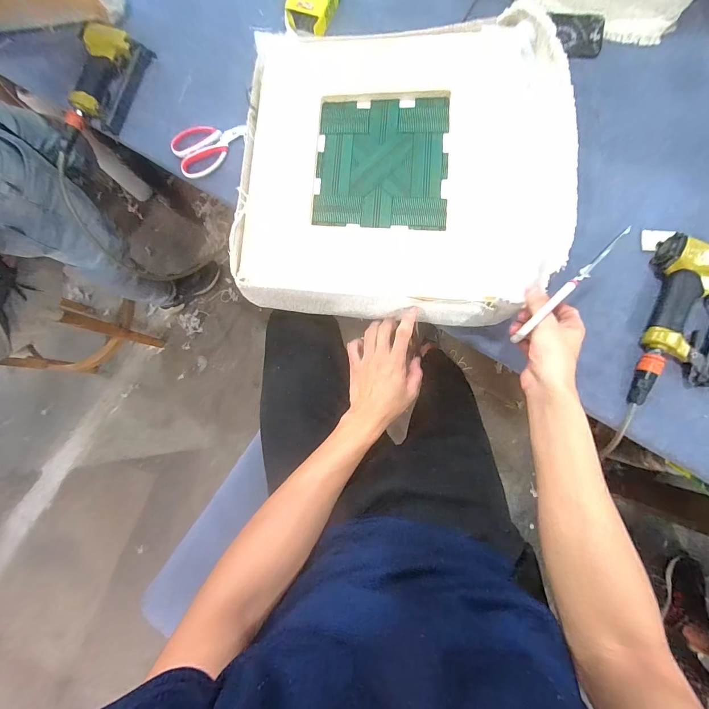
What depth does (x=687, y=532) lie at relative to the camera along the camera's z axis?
1147 millimetres

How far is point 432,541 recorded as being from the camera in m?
0.396

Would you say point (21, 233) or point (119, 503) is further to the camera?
point (119, 503)

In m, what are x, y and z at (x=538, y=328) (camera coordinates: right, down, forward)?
(0.217, -0.031, 0.403)

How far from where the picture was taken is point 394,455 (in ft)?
1.690

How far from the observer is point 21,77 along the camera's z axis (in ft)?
2.483

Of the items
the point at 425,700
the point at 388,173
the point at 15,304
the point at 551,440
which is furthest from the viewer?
the point at 15,304

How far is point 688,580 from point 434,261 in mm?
1455

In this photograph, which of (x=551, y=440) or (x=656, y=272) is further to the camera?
(x=656, y=272)

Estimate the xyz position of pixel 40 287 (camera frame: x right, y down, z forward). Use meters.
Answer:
(-0.825, -0.175, 0.897)

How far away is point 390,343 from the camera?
489mm

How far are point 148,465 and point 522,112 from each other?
1550 mm

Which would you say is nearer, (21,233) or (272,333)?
(272,333)

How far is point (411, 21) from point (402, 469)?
823mm

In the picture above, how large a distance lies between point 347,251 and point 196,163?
36.4cm

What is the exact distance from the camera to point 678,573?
114.4 cm

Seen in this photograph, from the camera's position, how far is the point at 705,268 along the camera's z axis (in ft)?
1.646

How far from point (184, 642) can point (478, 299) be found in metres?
0.495

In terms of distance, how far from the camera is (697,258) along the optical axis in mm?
505

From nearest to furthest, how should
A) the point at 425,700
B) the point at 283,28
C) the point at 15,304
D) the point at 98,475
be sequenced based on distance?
the point at 425,700 → the point at 283,28 → the point at 15,304 → the point at 98,475

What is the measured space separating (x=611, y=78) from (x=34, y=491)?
2146 millimetres

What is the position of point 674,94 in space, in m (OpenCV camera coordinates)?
(0.553, -0.450, 0.592)

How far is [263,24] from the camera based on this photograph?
0.685m
